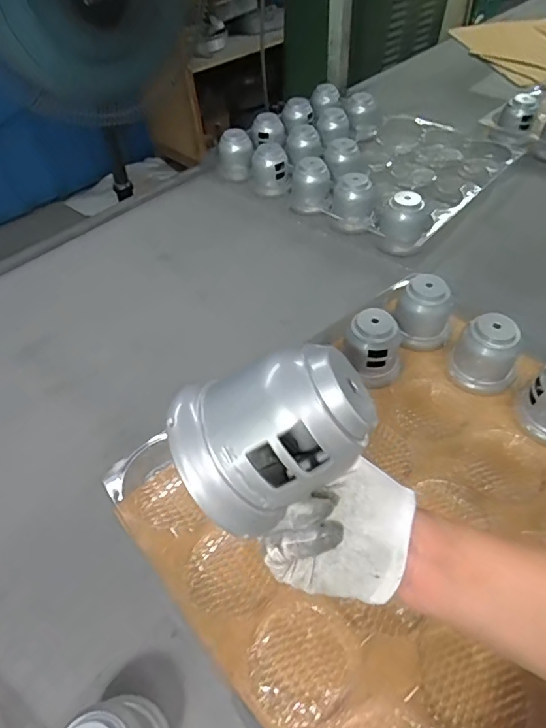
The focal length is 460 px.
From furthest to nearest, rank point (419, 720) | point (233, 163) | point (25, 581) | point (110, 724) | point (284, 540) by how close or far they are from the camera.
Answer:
point (233, 163) → point (25, 581) → point (419, 720) → point (110, 724) → point (284, 540)

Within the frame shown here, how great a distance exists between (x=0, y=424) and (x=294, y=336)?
46.5 centimetres

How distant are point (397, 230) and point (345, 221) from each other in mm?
107

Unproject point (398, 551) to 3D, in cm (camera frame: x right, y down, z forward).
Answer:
(7.0, 10.5, 25.8)

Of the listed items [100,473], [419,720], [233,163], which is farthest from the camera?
[233,163]

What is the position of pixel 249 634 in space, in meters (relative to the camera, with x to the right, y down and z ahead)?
(-0.022, 0.257, 0.439)

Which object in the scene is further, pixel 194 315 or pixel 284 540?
pixel 194 315

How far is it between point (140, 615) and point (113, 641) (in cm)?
3.2

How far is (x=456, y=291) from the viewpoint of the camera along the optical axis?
801 millimetres

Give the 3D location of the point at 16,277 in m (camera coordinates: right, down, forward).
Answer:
(-0.482, -0.162, 0.866)

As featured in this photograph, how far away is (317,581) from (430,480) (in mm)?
321

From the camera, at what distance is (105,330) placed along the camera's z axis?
81.0 cm

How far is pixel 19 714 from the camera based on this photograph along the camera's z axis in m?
0.410

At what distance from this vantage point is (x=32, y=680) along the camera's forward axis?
0.428 meters

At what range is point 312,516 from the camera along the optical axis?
0.255m

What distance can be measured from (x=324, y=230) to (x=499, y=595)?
74.5 centimetres

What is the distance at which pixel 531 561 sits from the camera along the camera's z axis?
0.274m

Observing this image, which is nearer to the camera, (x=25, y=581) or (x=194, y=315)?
(x=25, y=581)

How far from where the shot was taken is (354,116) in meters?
1.152

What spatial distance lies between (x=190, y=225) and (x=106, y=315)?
0.804 feet

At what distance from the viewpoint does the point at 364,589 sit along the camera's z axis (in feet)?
0.849

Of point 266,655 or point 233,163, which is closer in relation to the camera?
point 266,655

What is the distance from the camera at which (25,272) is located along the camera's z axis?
87.4cm
